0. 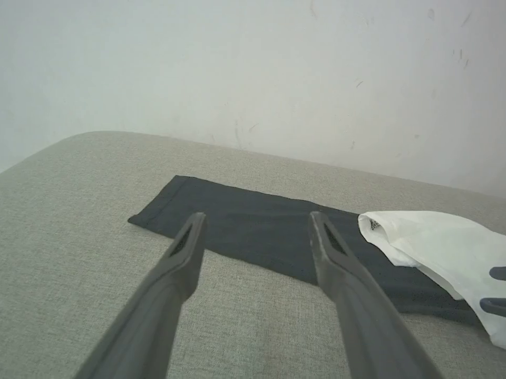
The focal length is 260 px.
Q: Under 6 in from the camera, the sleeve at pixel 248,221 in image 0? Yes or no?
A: No
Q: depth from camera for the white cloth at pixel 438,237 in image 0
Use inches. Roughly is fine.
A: About 11 in
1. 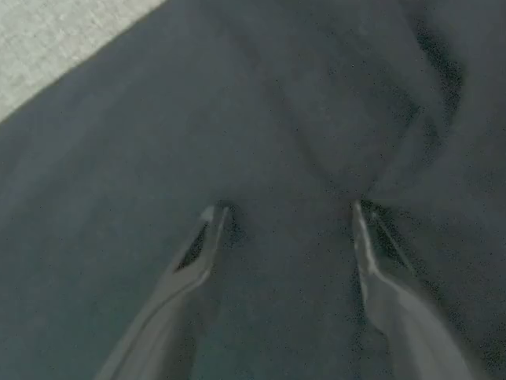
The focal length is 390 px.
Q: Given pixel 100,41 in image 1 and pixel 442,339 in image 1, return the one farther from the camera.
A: Pixel 100,41 in image 1
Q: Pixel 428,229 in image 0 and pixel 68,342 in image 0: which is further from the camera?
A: Pixel 428,229 in image 0
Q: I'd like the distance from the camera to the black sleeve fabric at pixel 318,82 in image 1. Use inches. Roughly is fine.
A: About 4 in
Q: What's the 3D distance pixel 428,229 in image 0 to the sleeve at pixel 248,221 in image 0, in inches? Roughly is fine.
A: About 8 in
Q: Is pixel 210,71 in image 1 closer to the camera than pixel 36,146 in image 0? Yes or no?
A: Yes
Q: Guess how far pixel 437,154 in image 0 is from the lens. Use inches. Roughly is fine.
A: About 22 in
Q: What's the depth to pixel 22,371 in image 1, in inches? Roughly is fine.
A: About 5 in
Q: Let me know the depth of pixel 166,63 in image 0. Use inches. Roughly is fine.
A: About 21 in
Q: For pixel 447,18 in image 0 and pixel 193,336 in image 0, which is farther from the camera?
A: Pixel 447,18 in image 0
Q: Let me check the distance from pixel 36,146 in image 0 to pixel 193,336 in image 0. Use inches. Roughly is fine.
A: About 32 in
